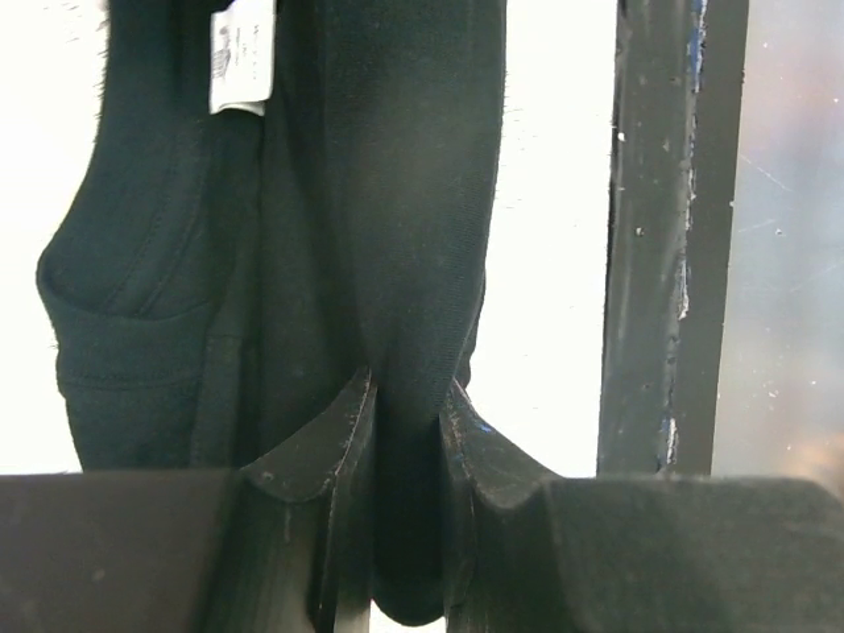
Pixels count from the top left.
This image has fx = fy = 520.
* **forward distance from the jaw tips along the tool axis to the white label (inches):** 2.8
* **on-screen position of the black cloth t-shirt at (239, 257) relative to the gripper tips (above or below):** above
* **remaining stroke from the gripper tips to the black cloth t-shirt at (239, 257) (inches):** 1.2
